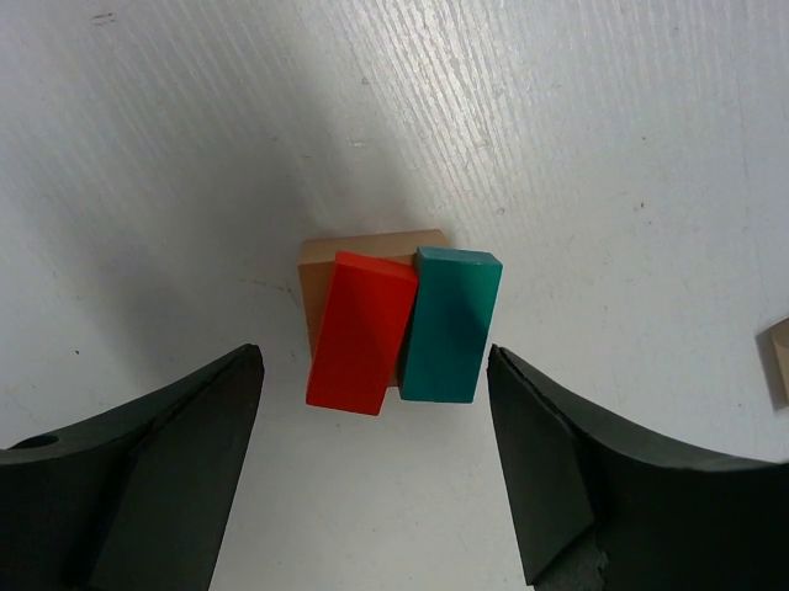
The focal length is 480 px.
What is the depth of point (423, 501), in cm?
23.0
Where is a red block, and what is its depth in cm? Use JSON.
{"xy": [371, 296], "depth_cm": 14.5}
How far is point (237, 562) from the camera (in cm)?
23.4
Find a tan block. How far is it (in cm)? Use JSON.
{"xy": [396, 246], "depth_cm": 16.1}
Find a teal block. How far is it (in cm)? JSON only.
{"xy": [459, 280], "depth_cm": 14.5}
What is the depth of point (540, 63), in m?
0.157
